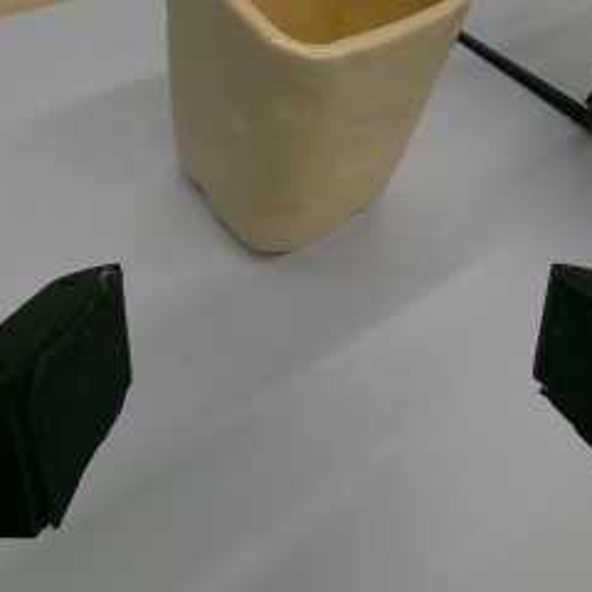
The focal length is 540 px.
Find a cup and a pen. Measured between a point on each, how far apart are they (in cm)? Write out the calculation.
Cup: pixel (309, 112), depth ≈ 16.5 cm
Pen: pixel (529, 82), depth ≈ 33.0 cm
Gap across the image ≈ 15.8 cm
Depth gap = 33.0 − 16.5 = 16.5 cm
Distance = √(gap across the image² + depth gap²) = √(15.8² + 16.5²) = 22.8 cm
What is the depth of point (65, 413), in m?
0.076
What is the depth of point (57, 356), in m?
0.074
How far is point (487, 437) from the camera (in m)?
0.221
